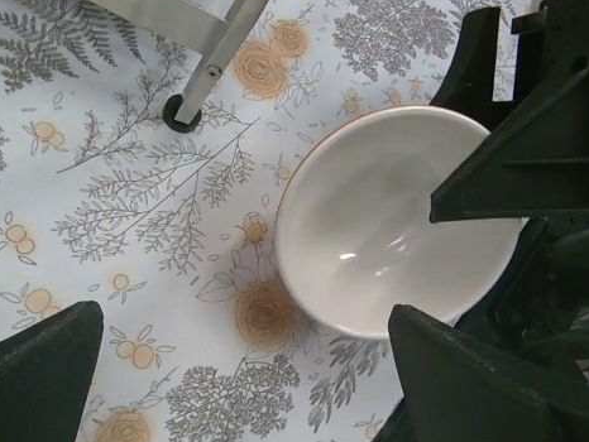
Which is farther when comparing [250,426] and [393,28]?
[393,28]

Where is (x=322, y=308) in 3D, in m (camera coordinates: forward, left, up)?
(0.249, -0.014, -0.044)

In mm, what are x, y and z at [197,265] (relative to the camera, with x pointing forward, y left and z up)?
(286, 57, -26)

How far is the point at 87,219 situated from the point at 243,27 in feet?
0.422

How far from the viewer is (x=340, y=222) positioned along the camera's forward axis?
26.1 cm

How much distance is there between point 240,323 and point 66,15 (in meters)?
0.210

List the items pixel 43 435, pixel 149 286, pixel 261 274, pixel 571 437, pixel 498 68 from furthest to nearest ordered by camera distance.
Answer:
pixel 498 68
pixel 261 274
pixel 149 286
pixel 43 435
pixel 571 437

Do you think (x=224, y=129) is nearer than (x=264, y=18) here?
Yes

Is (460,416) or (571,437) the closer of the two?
(571,437)

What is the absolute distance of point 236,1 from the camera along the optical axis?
0.740ft

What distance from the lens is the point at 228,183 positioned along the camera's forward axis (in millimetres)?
313

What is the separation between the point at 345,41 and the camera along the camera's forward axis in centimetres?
40.3

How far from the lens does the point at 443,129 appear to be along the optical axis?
23.5cm

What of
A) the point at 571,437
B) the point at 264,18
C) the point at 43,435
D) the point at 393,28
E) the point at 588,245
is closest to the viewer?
the point at 571,437

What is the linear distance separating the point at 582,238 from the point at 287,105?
262mm

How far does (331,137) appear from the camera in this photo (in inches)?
8.56

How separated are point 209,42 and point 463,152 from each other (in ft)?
0.451

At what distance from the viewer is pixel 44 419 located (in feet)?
0.333

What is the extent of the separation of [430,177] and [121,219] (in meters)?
0.167

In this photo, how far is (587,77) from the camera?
0.217 m

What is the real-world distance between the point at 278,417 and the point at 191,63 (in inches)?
9.01

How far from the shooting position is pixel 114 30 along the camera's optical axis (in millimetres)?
304

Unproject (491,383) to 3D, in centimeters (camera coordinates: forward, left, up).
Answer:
(9.0, -3.5, -2.9)
